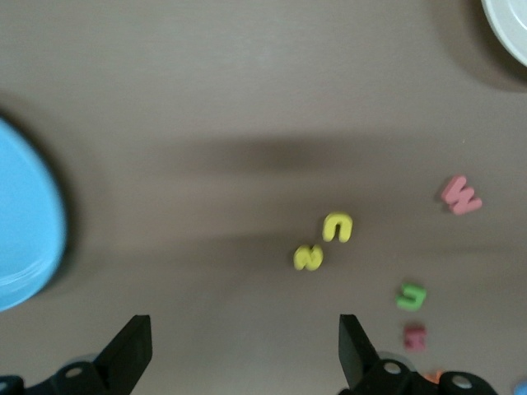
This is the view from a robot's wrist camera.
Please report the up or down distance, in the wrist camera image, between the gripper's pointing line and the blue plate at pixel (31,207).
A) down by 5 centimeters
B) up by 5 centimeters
B
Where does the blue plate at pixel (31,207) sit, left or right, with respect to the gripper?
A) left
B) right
A
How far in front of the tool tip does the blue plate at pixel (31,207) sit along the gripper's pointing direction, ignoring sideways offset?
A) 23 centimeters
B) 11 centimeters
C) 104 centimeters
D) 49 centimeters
B
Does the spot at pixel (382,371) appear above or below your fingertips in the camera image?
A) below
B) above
A
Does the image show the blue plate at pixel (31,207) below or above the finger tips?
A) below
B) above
B
